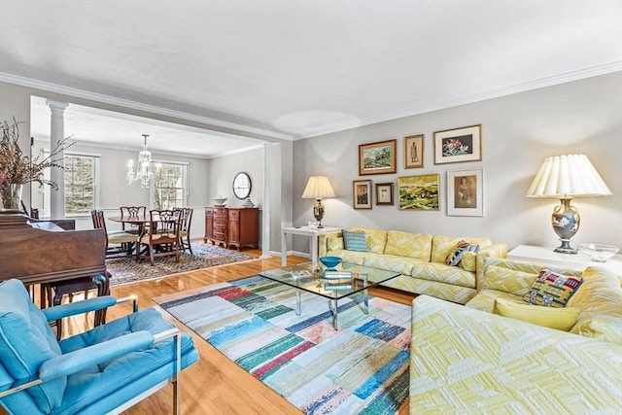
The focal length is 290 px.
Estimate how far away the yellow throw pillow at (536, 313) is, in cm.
133.6
